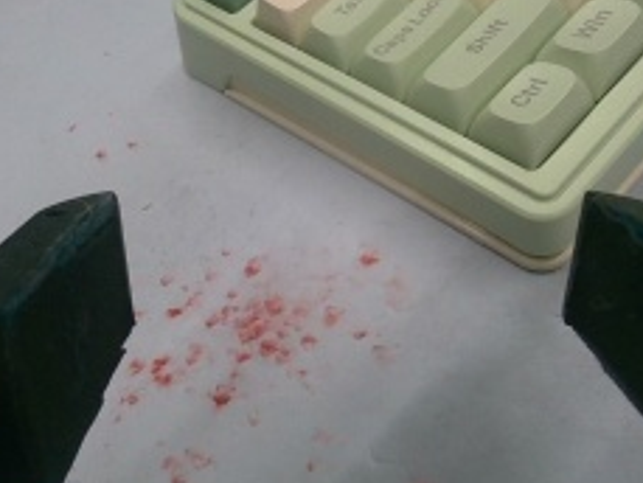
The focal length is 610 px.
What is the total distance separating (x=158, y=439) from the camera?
0.15 metres

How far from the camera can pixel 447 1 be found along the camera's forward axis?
15.5 centimetres

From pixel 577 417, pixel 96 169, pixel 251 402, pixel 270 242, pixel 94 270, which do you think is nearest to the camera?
pixel 94 270

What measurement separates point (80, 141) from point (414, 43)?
0.428ft

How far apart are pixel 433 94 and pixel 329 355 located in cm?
6.6

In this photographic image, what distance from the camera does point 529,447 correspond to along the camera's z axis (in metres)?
0.12

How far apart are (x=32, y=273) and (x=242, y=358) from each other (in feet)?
0.26

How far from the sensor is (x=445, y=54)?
145mm

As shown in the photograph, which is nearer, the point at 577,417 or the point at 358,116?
the point at 577,417

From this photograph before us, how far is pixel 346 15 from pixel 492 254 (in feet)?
0.24

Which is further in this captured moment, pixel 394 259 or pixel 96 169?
pixel 96 169

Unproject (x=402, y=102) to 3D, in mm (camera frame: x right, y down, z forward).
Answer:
(20, -34, 151)

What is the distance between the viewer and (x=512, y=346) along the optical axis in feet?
0.44

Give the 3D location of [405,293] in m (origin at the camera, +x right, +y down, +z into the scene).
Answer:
(0.020, 0.013, 0.149)

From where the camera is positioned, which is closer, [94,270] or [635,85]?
[94,270]

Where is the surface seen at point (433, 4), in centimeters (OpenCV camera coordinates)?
(2.8, -5.9, 15.6)

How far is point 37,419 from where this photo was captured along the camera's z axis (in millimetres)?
74

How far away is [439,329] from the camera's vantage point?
0.14 metres

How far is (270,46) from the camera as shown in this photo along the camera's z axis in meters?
0.17

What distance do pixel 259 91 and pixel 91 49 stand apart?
10.5 cm

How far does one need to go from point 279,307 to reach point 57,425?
0.08 meters

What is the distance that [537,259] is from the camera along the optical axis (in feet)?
0.45

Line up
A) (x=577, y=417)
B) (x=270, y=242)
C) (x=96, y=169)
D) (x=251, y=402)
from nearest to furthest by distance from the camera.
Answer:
(x=577, y=417)
(x=251, y=402)
(x=270, y=242)
(x=96, y=169)
